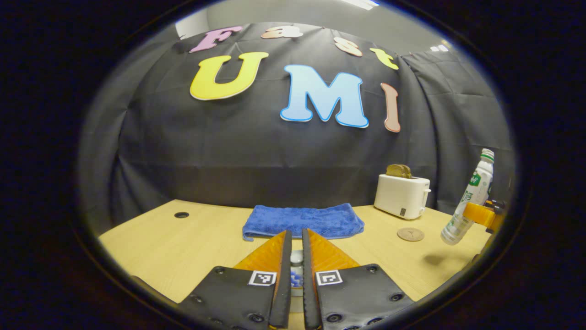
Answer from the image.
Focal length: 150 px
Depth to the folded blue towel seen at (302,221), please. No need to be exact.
~419 mm
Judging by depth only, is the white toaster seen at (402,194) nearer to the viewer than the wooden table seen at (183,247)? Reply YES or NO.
NO
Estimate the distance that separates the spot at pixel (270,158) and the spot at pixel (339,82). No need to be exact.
~517 mm
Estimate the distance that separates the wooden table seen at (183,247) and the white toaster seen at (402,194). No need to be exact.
~740 mm
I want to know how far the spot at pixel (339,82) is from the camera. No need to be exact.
~546 mm
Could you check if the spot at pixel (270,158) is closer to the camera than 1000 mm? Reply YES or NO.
YES
